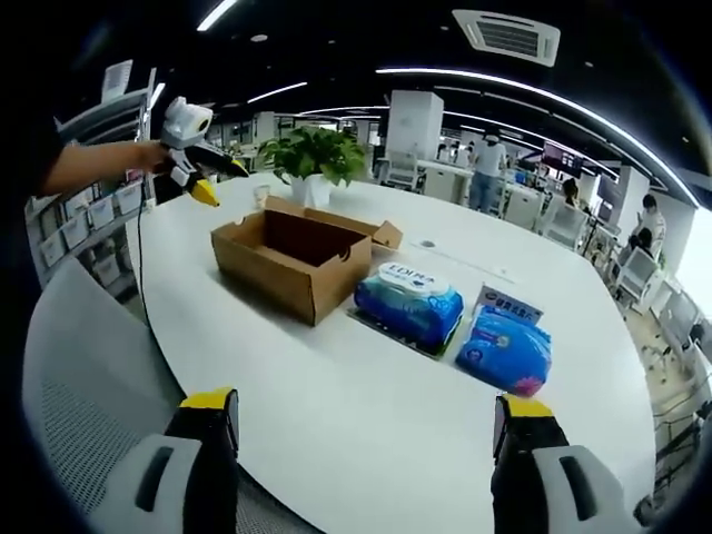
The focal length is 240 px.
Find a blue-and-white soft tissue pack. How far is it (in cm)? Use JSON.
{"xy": [414, 303], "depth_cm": 30.5}
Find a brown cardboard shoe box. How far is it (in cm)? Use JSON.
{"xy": [305, 256], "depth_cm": 48.5}
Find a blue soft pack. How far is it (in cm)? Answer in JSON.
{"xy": [505, 353], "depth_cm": 25.4}
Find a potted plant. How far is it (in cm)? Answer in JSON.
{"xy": [317, 156], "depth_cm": 66.9}
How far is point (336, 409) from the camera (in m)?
0.231
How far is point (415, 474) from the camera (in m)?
0.172
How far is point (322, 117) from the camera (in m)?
5.407
